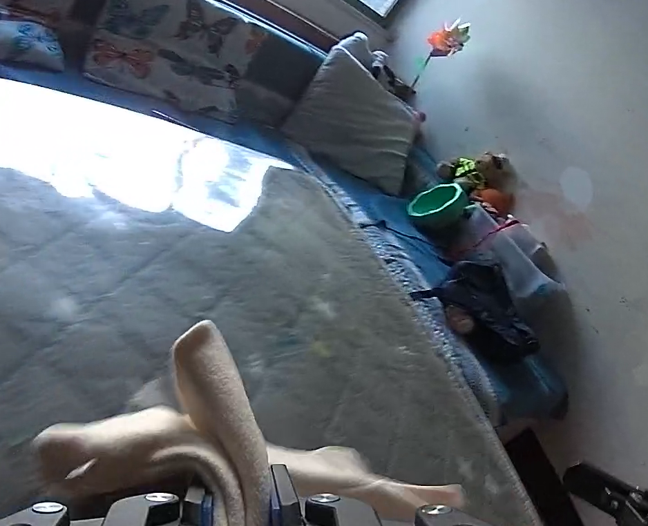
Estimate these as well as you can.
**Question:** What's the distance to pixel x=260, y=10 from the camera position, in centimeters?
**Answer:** 235.0

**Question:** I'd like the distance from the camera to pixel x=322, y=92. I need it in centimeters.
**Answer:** 216.6

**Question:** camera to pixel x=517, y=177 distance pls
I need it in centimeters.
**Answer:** 231.5

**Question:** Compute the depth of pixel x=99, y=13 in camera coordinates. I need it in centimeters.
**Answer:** 154.4

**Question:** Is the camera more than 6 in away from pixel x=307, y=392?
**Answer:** Yes

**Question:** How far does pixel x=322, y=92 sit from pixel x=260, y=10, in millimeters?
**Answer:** 630

